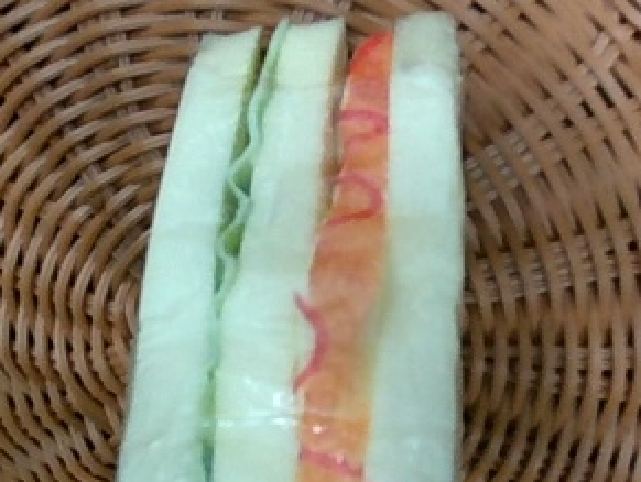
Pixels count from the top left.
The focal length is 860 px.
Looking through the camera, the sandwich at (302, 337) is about 5 inches away.
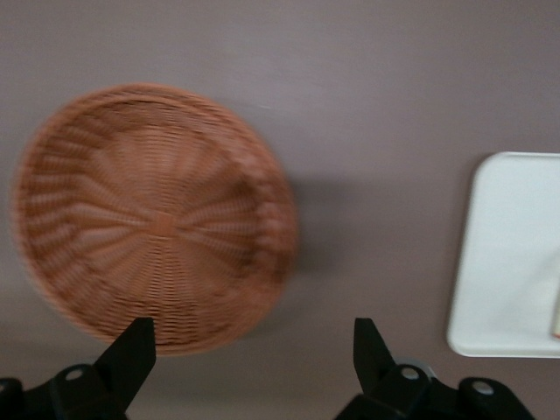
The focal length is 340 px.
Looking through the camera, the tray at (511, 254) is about 16 inches away.
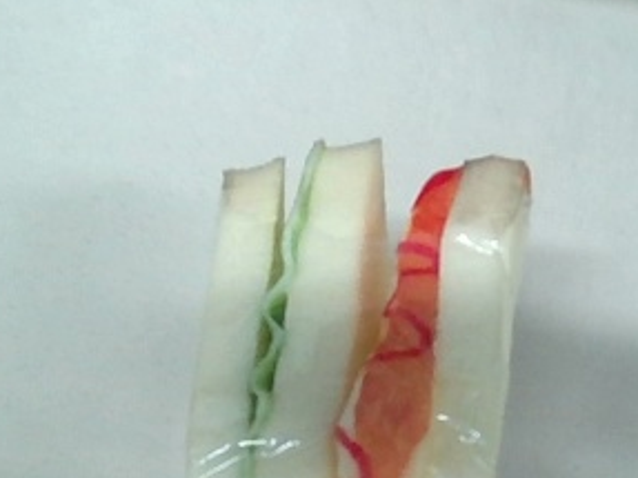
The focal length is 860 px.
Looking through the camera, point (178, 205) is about 10 inches away.
